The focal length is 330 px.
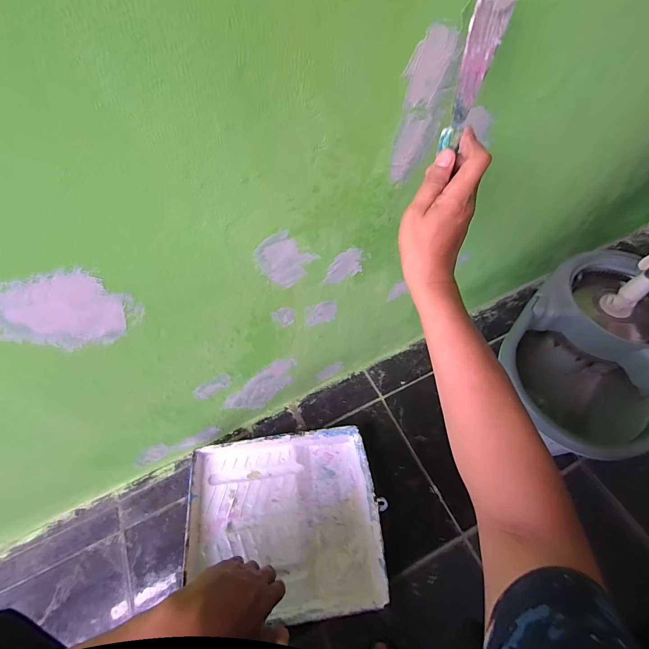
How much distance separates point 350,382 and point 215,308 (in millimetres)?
453

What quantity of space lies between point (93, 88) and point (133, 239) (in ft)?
0.389

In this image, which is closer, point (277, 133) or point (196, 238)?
point (277, 133)

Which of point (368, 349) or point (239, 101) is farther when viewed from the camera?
point (368, 349)

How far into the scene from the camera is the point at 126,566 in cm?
62.2

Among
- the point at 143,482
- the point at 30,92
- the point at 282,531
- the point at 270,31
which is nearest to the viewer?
the point at 30,92

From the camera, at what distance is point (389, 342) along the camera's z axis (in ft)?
2.580

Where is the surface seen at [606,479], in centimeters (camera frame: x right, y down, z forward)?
(57.7, 31.8, 67.2)

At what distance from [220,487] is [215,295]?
44.0 centimetres

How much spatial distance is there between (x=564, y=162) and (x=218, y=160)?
586mm

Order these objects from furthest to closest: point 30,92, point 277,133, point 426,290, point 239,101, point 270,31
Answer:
point 426,290
point 277,133
point 239,101
point 270,31
point 30,92

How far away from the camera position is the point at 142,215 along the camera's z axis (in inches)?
11.42

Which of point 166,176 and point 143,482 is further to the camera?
point 143,482

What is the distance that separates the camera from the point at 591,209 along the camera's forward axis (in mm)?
730

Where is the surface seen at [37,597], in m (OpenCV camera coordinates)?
(-0.520, 0.494, 0.594)

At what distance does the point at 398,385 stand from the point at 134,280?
606mm

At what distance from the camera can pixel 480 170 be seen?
0.300 meters

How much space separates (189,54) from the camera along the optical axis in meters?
0.219

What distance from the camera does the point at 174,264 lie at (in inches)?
13.47

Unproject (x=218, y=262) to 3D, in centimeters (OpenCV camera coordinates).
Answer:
(-11.8, -6.9, 36.7)

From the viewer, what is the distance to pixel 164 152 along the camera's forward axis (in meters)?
0.259

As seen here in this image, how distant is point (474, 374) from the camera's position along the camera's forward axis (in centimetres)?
31.2

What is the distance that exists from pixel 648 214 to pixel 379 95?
1.076 metres
